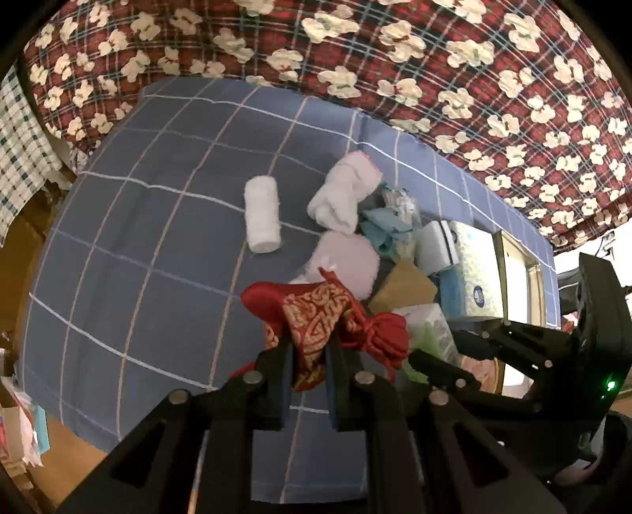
i need the depth for the red pouch at column 324, row 316
a) 40.0 cm b) 11.3 cm c) 17.2 cm d) 26.2 cm
Answer: b)
Which one's nearer, the point at column 175, row 297 or the point at column 287, row 377?
a) the point at column 287, row 377 b) the point at column 175, row 297
Answer: a)
The point at column 335, row 180: more than 9.9 cm from the lens or not?
a) Yes b) No
Answer: a)
Next: the point at column 183, row 374 or the point at column 375, row 229, which is closer to the camera?
a) the point at column 375, row 229 b) the point at column 183, row 374
Answer: b)
Which one is more in the foreground, the point at column 409, row 78 or the point at column 288, row 435?
a) the point at column 409, row 78 b) the point at column 288, row 435
Answer: b)
I'd like to know the distance between the point at column 287, row 377 and the red pouch at column 324, row 316.
a) 3.8 cm b) 2.2 cm c) 6.5 cm d) 11.2 cm
Answer: a)
what's the real distance the point at column 335, row 180 to the point at column 288, row 435
a) 26.8 cm b) 49.3 cm
Answer: a)
